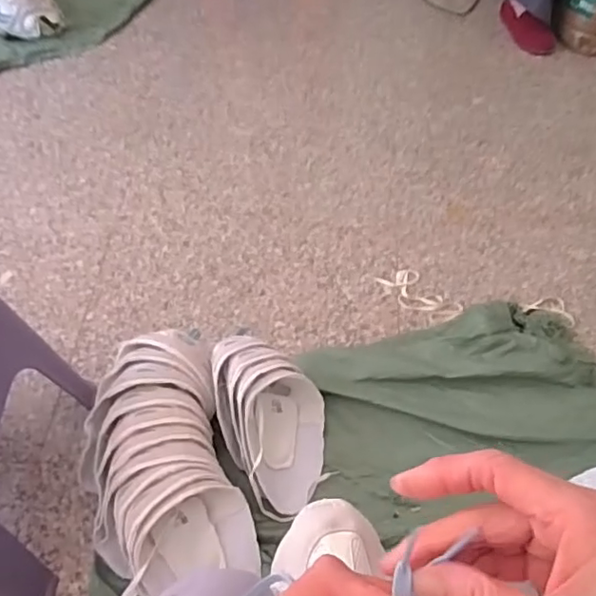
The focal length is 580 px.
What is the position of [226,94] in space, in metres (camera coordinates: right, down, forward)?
(-0.177, -0.516, 1.690)

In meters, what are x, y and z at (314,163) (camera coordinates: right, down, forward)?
(0.047, -0.306, 1.480)

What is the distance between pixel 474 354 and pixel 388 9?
49.81 inches

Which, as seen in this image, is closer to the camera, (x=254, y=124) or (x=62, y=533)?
(x=62, y=533)

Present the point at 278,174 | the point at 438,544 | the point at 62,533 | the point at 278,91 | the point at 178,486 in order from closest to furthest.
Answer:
1. the point at 438,544
2. the point at 178,486
3. the point at 62,533
4. the point at 278,174
5. the point at 278,91

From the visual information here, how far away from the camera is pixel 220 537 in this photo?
83.3cm

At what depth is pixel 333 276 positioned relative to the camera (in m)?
1.241

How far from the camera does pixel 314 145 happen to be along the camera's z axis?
1.521 m

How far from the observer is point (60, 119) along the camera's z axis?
64.39 inches

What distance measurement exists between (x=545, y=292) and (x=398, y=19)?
105.0 centimetres

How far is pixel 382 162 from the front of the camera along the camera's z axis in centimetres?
147.1

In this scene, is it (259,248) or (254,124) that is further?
(254,124)

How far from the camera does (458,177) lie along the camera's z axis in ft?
4.660

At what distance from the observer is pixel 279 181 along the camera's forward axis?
1.446m

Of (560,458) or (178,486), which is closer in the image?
(178,486)

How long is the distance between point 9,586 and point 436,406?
0.711m

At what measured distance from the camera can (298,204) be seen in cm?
139.2

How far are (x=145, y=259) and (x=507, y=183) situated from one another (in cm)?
83.9

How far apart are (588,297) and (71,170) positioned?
1213 millimetres

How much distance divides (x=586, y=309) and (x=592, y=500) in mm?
1062

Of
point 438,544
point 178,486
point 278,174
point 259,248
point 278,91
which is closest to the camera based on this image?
point 438,544

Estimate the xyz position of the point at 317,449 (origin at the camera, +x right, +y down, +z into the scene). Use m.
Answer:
(0.034, 0.265, 0.973)

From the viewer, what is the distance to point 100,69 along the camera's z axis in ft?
5.832
